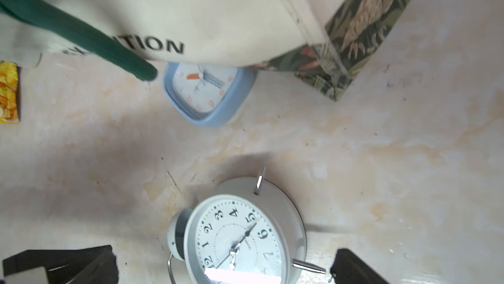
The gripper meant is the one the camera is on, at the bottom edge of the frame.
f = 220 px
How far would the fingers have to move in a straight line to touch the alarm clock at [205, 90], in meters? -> 0.192 m.
